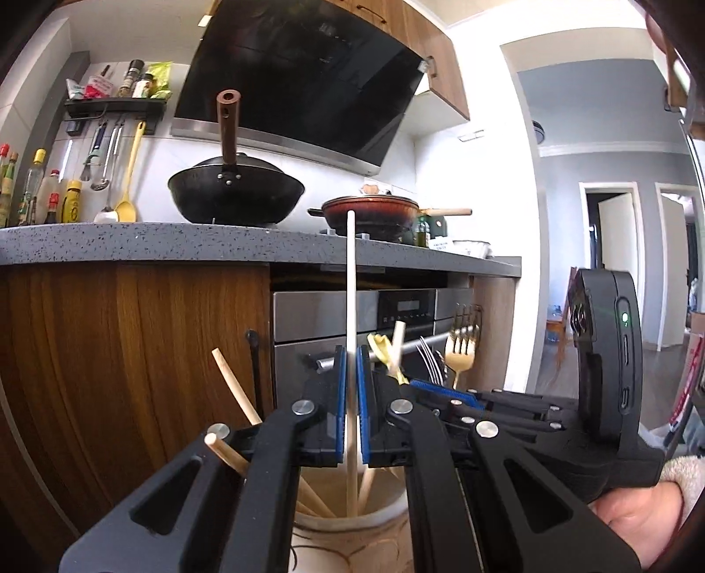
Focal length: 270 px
| closest between the single pale chopstick at (x=351, y=282) and the spot at pixel (x=232, y=236) | single pale chopstick at (x=351, y=282) |
| the spot at pixel (x=455, y=170) to the spot at pixel (x=511, y=230) depth separation (metres) | 0.200 |
| closer to viewer the spot at pixel (x=434, y=71) vs the spot at pixel (x=552, y=154) | spot at pixel (x=434, y=71) |
